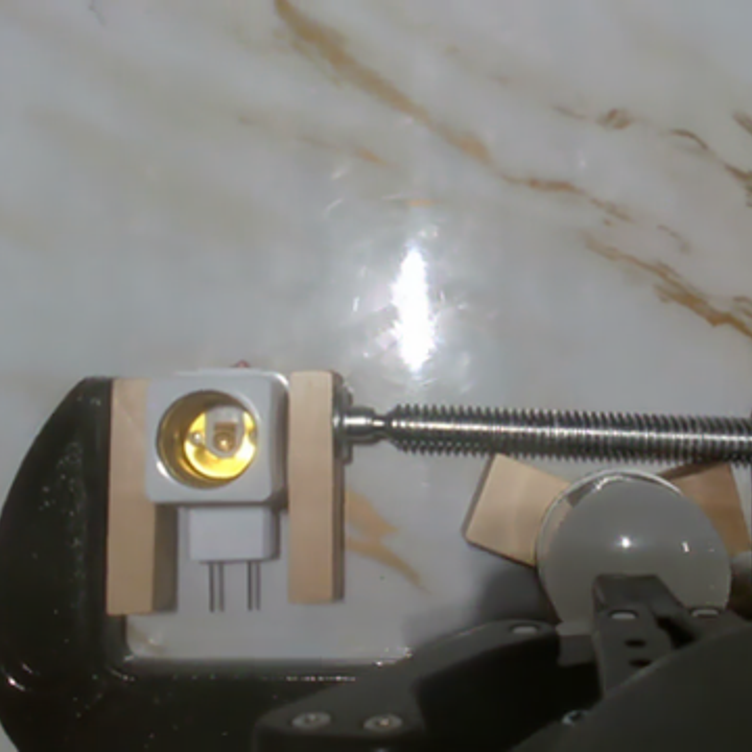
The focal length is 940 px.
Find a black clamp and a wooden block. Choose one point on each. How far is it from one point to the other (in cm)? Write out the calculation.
Black clamp: pixel (34, 548), depth: about 31.3 cm
Wooden block: pixel (506, 508), depth: about 30.5 cm
Gap in the image plane: about 15.6 cm
Depth gap = 31.3 - 30.5 = 0.8 cm
Straight-line distance = sqrt(gap in the image plane^2 + depth gap^2) = sqrt(15.6^2 + 0.8^2) = 15.6 cm
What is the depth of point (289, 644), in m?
0.328
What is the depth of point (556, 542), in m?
0.254
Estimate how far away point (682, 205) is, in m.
0.341
